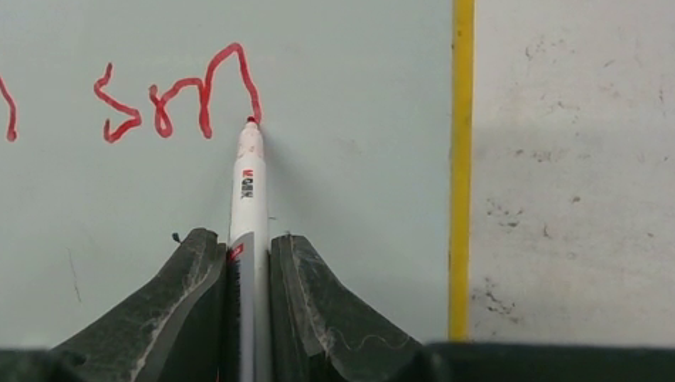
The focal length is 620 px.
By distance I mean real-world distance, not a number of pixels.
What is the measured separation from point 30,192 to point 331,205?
0.129 metres

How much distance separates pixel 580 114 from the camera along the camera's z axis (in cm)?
41.5

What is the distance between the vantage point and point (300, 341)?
0.080m

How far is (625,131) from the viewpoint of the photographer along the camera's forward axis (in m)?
0.404

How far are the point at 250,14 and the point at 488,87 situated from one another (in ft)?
0.889

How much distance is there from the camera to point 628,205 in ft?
1.238

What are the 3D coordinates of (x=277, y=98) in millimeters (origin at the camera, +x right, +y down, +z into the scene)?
(-20, -31, 206)

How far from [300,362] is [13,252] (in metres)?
0.224

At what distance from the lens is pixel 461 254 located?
20.4 centimetres

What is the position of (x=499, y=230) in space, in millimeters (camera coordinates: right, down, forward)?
(94, 23, 378)

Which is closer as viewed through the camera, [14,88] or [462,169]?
[462,169]

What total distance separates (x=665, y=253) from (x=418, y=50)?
0.788 feet

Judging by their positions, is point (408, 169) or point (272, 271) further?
point (408, 169)

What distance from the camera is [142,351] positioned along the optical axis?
0.073 meters

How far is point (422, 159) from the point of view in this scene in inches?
7.82

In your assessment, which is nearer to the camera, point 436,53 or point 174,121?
point 436,53

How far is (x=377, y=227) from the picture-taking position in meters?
0.209
